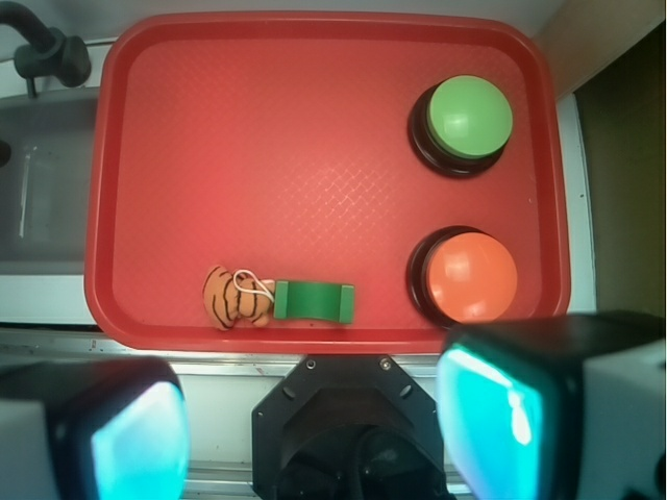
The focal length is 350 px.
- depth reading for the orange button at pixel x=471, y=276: 0.260 metres
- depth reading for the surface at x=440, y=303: 0.261 metres
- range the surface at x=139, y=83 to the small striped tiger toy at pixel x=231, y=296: 0.217 metres
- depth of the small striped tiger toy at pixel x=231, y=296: 0.273 metres
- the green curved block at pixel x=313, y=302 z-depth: 0.269 metres
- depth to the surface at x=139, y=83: 0.306 metres
